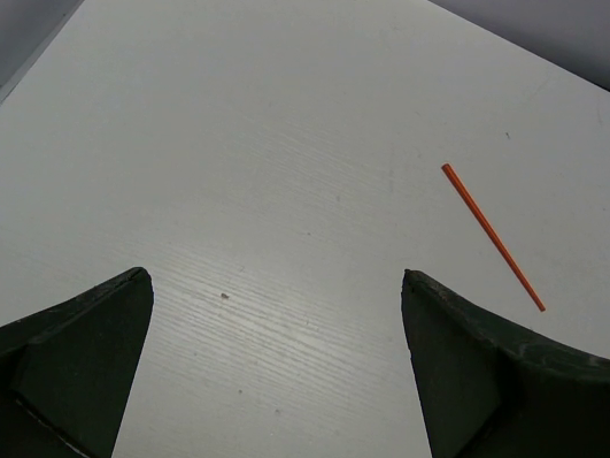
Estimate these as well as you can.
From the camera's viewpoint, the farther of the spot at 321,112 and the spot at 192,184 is the spot at 321,112.
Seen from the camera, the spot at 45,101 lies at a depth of 0.410 m.
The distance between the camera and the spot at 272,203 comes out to 0.436 m.
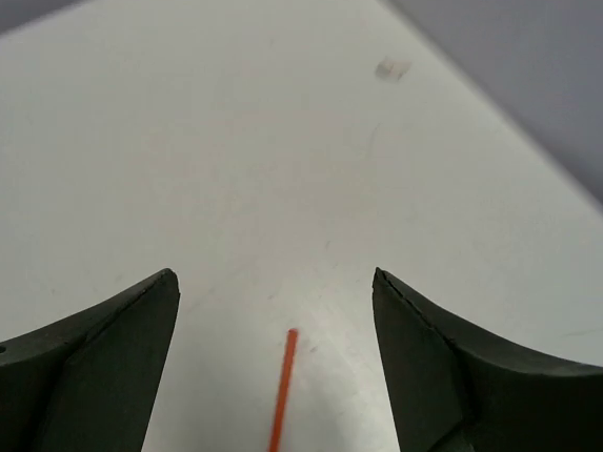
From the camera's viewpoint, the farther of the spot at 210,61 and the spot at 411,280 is the spot at 210,61.
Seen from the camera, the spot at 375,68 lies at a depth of 0.418 m.
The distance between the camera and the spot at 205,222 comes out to 0.345 m.
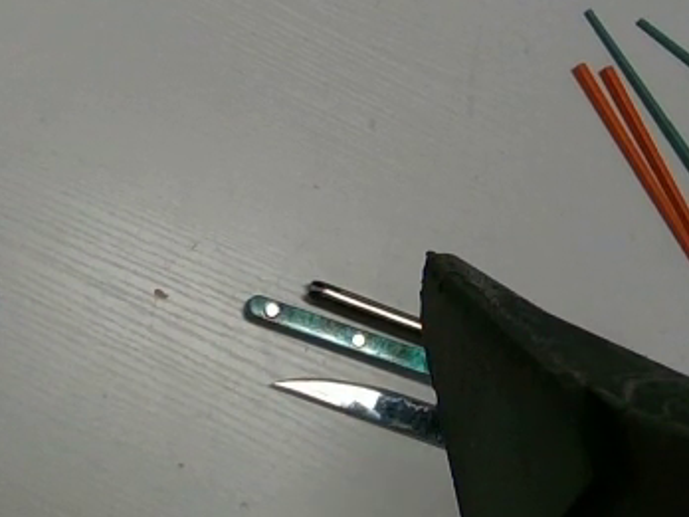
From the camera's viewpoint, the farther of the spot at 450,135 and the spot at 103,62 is the spot at 450,135.
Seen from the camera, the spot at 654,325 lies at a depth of 0.468 m.
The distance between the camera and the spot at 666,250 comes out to 0.484 m.
